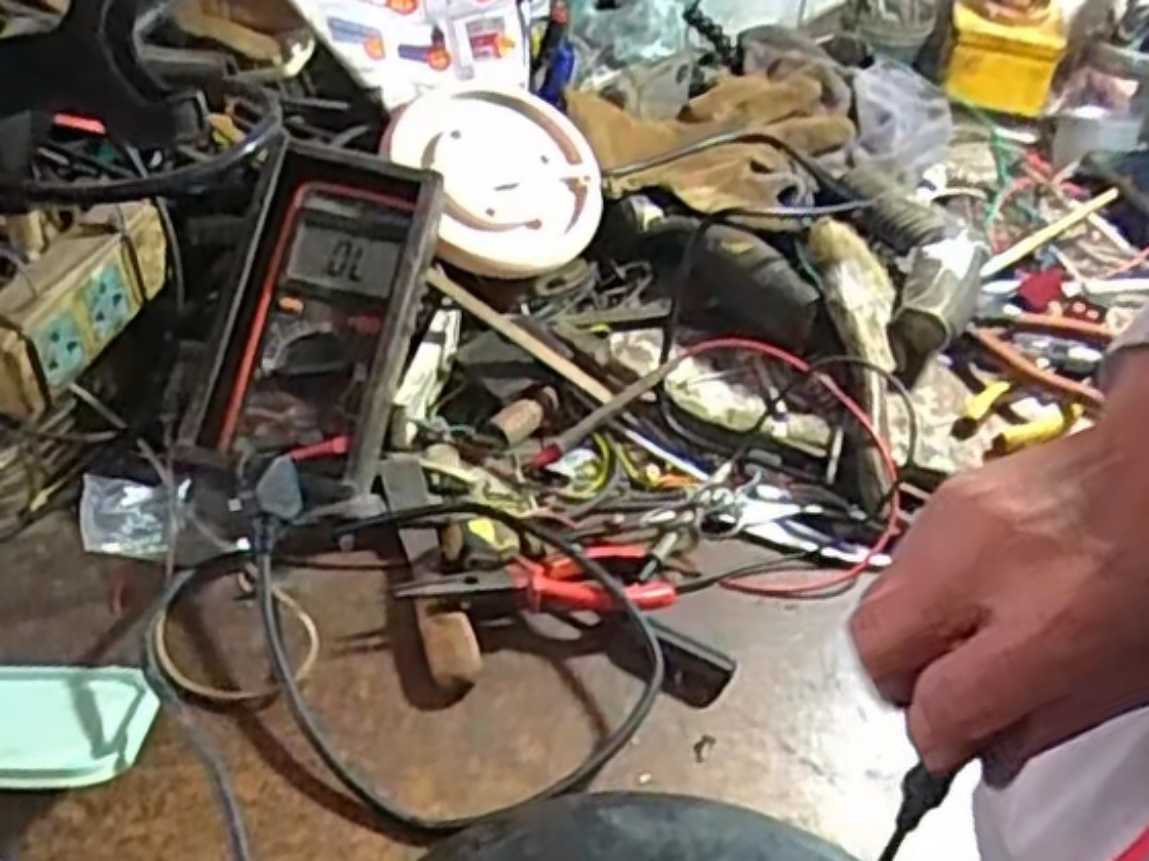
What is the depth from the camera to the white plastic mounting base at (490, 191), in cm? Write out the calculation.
Edges: (382, 155), (596, 156)
True size parallel to the image plane ≈ 14.8 cm
Size in the image = √((596 − 382)² + (156 − 155)²) = 214 px
Focal length ≈ 1210 px
Depth = focal length × true size / size in the image = 1210 × 14.8 / 214 = 83.7 cm
